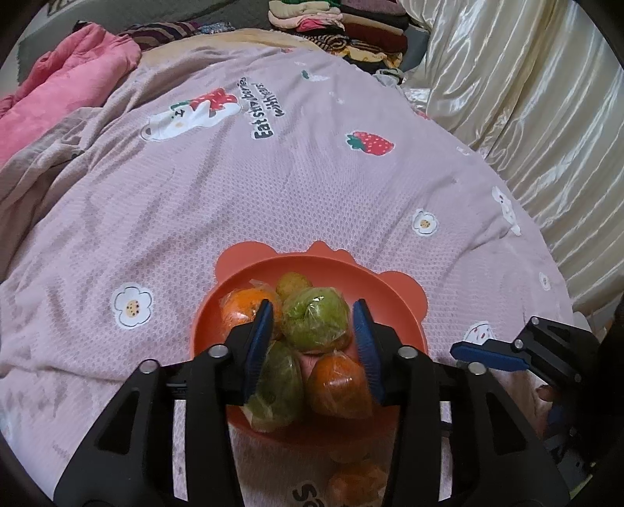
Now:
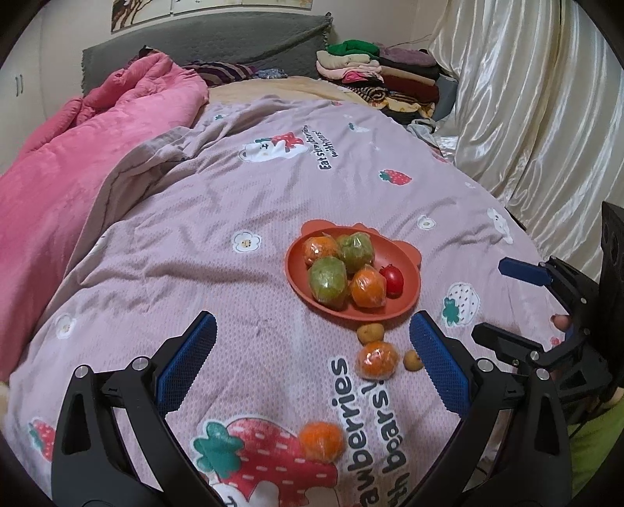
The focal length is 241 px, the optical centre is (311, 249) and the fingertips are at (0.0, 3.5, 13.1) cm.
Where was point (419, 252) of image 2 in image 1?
[421, 286]
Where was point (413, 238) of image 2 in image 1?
[409, 255]
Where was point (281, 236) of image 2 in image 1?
[184, 284]
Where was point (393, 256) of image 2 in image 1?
[380, 301]
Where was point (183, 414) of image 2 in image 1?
out of view
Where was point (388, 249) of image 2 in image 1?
[371, 289]
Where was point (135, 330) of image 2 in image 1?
out of view
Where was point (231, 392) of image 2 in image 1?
out of view
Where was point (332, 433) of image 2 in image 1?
out of view
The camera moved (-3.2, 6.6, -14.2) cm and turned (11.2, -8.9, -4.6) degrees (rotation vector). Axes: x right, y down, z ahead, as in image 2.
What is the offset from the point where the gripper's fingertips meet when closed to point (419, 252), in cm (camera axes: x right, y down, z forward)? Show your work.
In image 1: (421, 286)
Lens distortion: small
Without the rotation = (421, 286) rotated by (-11.2, 8.9, 4.6) degrees = (472, 354)
Disparity in y = 354 - 252 = 102 px
Pixels from centre = 354 - 249 = 105 px
Depth = (focal length * move down - pixels from centre * move ahead) / disparity = (241 * 6.6 - 105 * (-14.2)) / 102 = (1590.6 - (-1491)) / 102 = 3081.6 / 102 = 30.2 cm
Right of the camera ≈ 14.6 cm
Down from the camera ≈ 0.4 cm
Offset = (right, down, depth) - fingertips = (14.6, 0.4, 30.2) - (0.0, 3.5, 13.1) = (14.6, -3.1, 17.1) cm
Between the fingers? no
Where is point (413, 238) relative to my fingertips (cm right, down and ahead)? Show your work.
In image 1: (409, 255)
Lens distortion: small
Without the rotation = (409, 255) rotated by (-11.2, 8.9, 4.6) degrees = (457, 316)
Disparity in y = 316 - 238 = 78 px
Pixels from centre = 316 - 249 = 67 px
Depth = (focal length * move down - pixels from centre * move ahead) / disparity = (241 * 6.6 - 67 * (-14.2)) / 78 = (1590.6 - (-951.4)) / 78 = 2542 / 78 = 32.6 cm
Right of the camera ≈ 14.8 cm
Down from the camera ≈ -1.6 cm
Offset = (right, down, depth) - fingertips = (14.8, -1.6, 32.6) - (0.0, 3.5, 13.1) = (14.8, -5.1, 19.5) cm
Between the fingers? no
